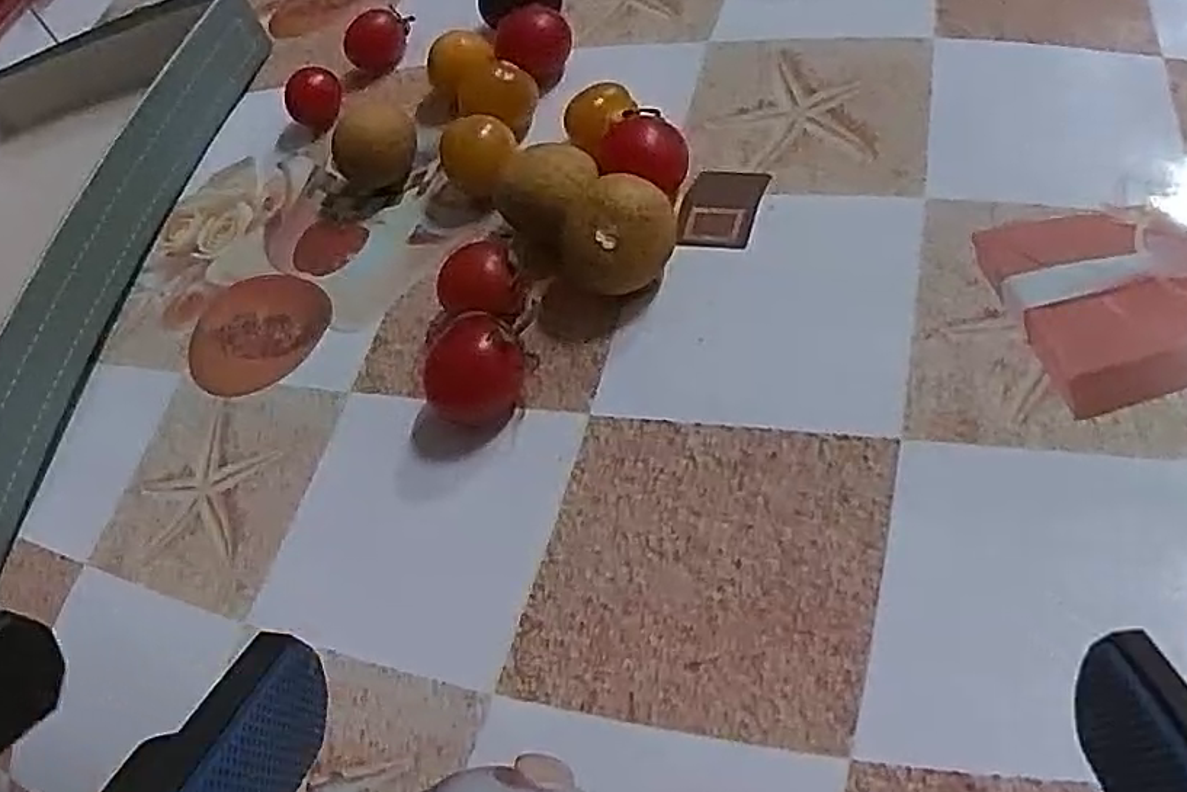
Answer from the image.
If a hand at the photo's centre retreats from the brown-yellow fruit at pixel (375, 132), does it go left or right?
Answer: right
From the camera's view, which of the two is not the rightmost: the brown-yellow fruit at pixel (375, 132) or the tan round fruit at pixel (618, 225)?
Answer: the brown-yellow fruit
